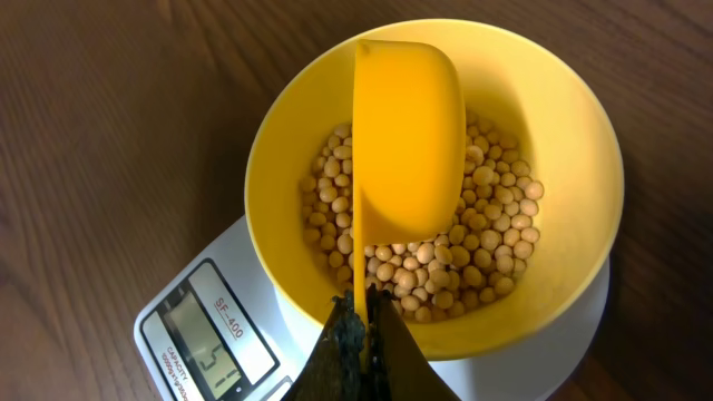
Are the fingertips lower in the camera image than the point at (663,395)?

nope

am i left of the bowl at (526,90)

yep

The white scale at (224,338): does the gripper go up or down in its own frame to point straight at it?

down

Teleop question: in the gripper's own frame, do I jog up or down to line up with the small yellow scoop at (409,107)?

up

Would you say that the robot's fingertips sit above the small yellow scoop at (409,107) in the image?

nope

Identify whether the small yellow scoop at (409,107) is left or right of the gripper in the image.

right

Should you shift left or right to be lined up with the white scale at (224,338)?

left

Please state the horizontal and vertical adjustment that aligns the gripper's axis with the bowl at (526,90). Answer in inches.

right by 2.5 in / up by 2.1 in

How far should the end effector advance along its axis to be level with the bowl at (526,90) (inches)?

2.5 in

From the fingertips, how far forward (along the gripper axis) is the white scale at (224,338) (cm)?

6.0 cm

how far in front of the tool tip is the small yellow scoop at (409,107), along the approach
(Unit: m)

0.019 m

